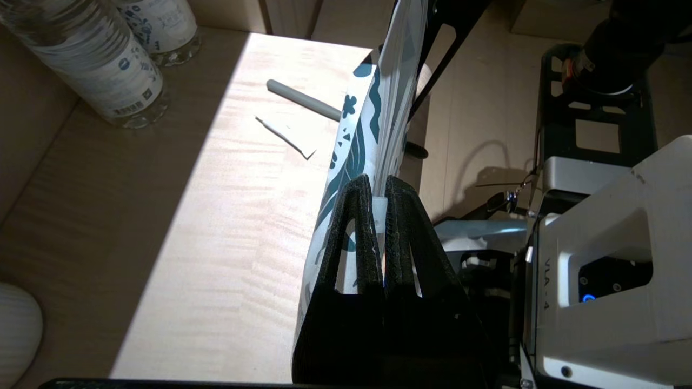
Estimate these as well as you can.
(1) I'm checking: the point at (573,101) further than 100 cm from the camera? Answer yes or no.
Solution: No
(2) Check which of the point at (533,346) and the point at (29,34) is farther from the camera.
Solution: The point at (533,346)
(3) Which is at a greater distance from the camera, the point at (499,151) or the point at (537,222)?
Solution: The point at (499,151)
